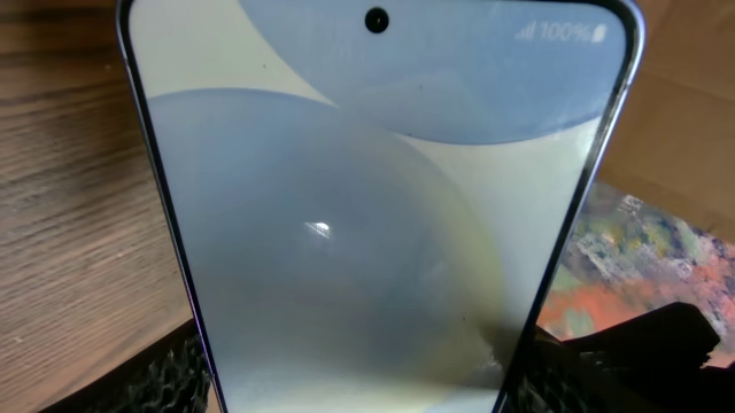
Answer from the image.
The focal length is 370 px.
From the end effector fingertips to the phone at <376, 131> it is 5.7 cm.
